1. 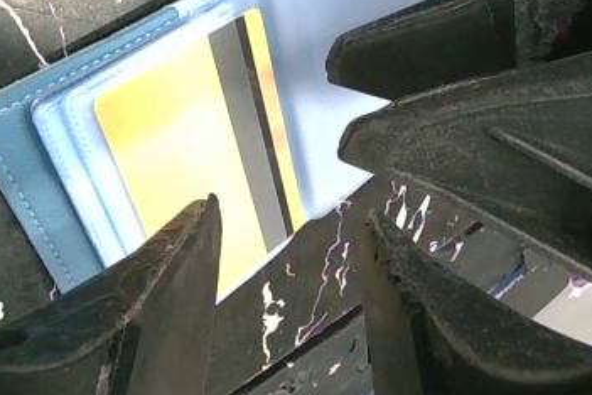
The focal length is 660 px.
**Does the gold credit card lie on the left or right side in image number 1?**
left

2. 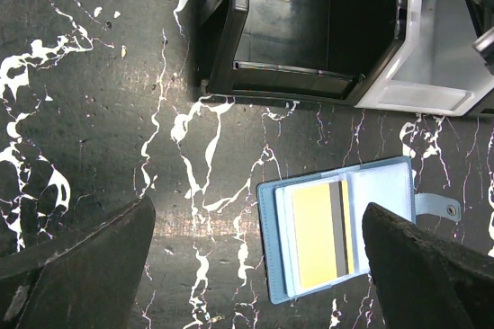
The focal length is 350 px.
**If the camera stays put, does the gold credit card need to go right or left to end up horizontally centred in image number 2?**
left

